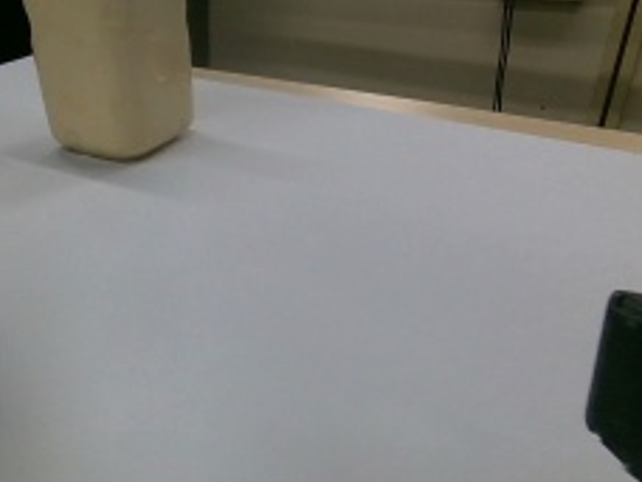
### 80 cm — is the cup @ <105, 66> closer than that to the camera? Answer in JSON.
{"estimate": true}

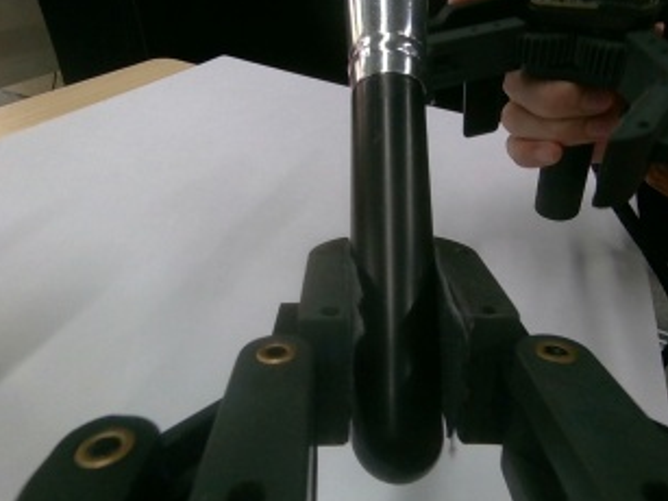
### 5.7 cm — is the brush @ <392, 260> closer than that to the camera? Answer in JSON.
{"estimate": false}

